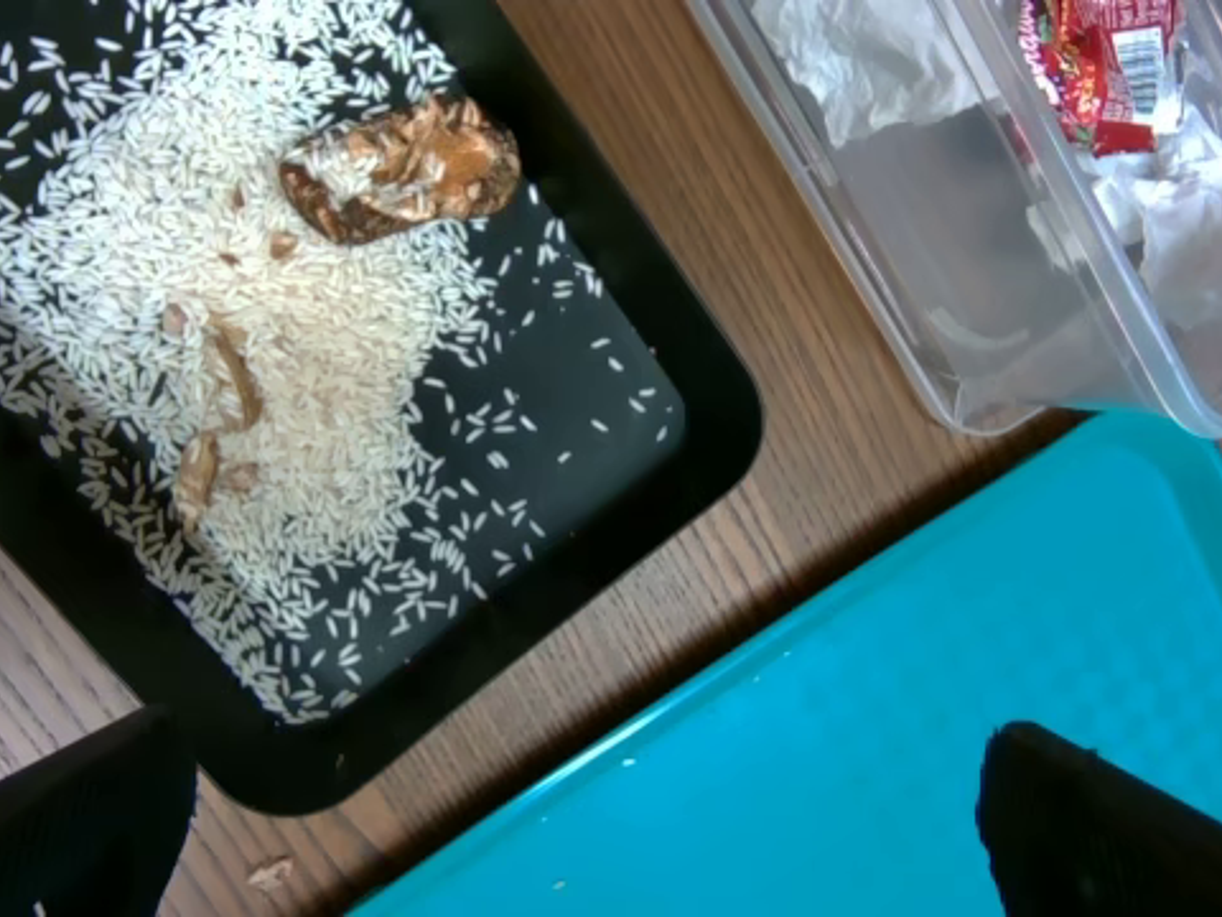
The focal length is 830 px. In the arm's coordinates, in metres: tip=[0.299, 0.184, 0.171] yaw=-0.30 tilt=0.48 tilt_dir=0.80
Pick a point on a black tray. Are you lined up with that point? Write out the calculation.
Black tray: pixel (653, 485)
Where the gripper would land: (464, 548)
Offset right in the picture ~ 0.062 m
Offset up in the picture ~ 0.020 m
Picture right, in the arm's axes = (cos(yaw), sin(yaw)) = (cos(-0.30), sin(-0.30)) = (0.955, -0.296)
Picture up, in the arm's axes = (-sin(yaw), cos(yaw)) = (0.296, 0.955)
Move = offset right * picture right + offset up * picture up = 0.062 * (0.955, -0.296) + 0.020 * (0.296, 0.955) = (0.065, 0.001) m
New position = tip + move = (0.299, 0.184) + (0.065, 0.001) = (0.364, 0.185) m
Distance to move = sqrt(0.065**2 + 0.001**2) = 0.065 m
Lined up (within 0.02 m)? 0.065 >= 0.02, so no
